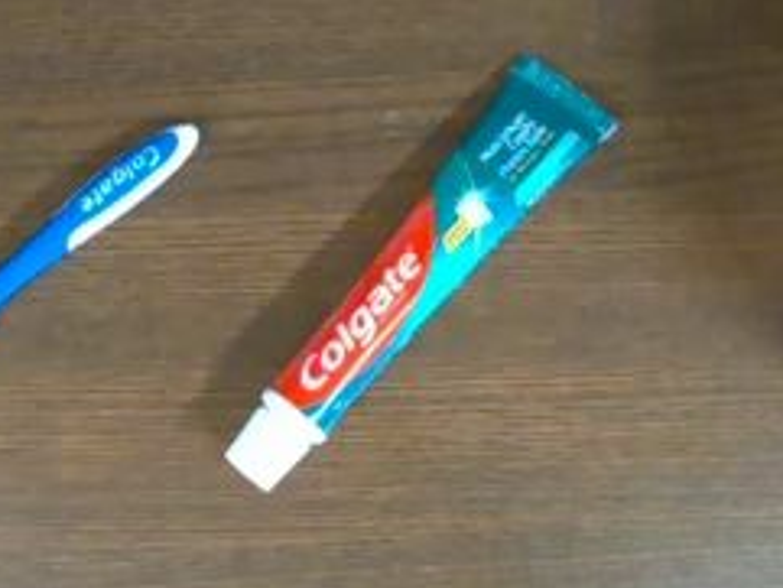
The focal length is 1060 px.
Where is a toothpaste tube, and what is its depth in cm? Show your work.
Pixel: (544, 128)
Opposite edges: (228, 455), (574, 89)
Span in the image = sqrt((574 - 228)^2 + (455 - 89)^2) = 504 px
Real span: about 14.3 cm
Depth = focal length * real span / span in the image = 1060 * 14.3 / 504 = 30.1 cm
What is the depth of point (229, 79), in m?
0.303
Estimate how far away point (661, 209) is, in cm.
31.3
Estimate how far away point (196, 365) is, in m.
0.303
